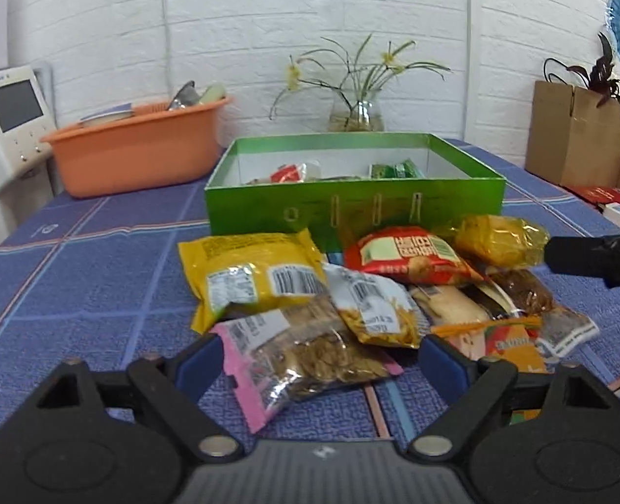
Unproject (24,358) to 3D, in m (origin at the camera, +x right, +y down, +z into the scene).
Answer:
(-0.223, 0.081, 0.210)

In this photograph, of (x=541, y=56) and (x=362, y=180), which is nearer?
(x=362, y=180)

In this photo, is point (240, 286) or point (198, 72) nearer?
point (240, 286)

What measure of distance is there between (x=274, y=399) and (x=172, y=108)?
0.454 m

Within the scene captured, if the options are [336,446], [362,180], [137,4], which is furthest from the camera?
[137,4]

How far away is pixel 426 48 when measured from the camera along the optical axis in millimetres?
689

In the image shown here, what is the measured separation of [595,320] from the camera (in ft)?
0.735

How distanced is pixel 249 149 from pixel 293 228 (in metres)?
0.212

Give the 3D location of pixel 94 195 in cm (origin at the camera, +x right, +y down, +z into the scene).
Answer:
(-35.2, -9.1, 51.9)

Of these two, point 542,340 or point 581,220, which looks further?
point 581,220

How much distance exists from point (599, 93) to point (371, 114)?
1.896 feet

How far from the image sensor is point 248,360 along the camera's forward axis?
192 millimetres

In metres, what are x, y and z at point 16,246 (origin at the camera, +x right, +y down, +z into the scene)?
(-0.400, -0.007, 0.378)

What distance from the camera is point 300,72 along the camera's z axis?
670mm

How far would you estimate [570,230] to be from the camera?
0.362 meters

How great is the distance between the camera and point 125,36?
0.595 metres

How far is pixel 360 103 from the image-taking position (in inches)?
25.03

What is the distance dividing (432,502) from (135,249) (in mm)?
375

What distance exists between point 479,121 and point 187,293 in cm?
79.3

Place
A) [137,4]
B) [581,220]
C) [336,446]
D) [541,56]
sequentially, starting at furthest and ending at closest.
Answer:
[541,56]
[137,4]
[581,220]
[336,446]

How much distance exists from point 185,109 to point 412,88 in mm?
515

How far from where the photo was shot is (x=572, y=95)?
0.618m

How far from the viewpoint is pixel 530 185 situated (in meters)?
0.501
